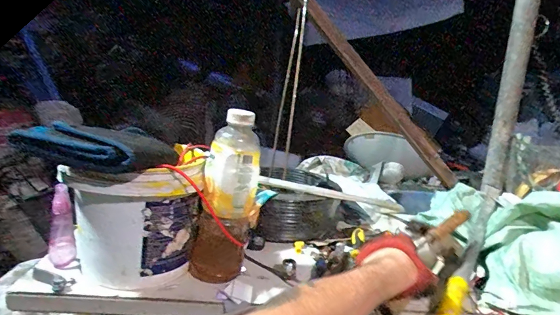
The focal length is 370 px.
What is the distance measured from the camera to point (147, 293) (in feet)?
1.777

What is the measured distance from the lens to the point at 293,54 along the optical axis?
850 mm

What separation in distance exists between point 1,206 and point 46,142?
1.593m

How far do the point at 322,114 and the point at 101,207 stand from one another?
1.454 metres

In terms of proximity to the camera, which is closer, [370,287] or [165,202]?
[370,287]

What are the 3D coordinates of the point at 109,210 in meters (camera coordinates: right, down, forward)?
(-0.229, 0.071, 0.503)

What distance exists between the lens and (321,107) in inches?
71.51

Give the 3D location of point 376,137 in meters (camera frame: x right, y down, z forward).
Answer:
(0.438, -0.091, 1.703)

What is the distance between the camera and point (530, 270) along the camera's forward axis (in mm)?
604

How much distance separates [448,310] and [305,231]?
292 millimetres

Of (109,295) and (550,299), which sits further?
(550,299)

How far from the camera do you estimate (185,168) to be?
54.2 centimetres

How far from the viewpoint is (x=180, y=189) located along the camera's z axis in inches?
20.68

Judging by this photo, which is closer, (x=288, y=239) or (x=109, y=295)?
(x=109, y=295)

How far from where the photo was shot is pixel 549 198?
0.654 metres

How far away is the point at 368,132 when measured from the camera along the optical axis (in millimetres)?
1696

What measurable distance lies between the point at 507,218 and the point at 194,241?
1.852 ft

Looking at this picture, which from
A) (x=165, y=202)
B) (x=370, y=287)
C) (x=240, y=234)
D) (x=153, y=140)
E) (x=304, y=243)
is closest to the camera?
(x=370, y=287)

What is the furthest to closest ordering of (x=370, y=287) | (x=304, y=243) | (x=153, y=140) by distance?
1. (x=304, y=243)
2. (x=153, y=140)
3. (x=370, y=287)

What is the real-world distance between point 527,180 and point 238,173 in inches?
28.63

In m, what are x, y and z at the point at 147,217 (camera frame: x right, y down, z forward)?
(-0.182, 0.082, 0.512)

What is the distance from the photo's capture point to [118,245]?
1.725 ft

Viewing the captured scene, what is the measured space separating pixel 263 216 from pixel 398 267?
0.287 m
